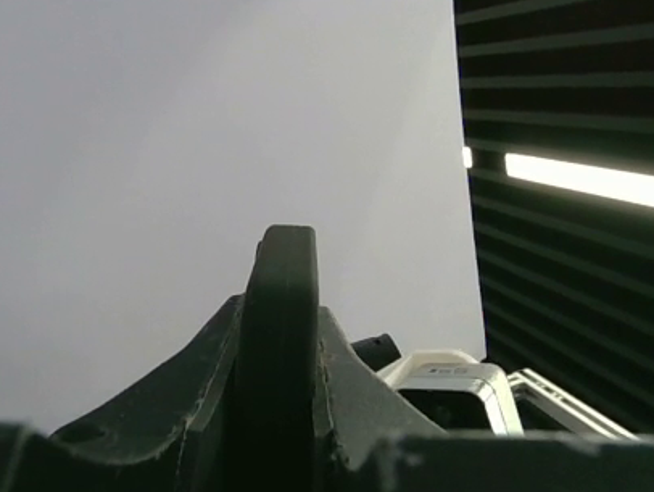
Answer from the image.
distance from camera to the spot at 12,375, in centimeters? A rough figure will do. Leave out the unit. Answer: 81
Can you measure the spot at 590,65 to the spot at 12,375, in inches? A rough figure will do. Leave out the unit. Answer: 92
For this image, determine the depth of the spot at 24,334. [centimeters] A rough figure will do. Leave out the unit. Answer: 81
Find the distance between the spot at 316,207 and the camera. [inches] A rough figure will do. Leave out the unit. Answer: 36
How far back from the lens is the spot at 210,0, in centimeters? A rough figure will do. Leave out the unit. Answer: 80
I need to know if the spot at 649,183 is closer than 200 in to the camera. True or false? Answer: True
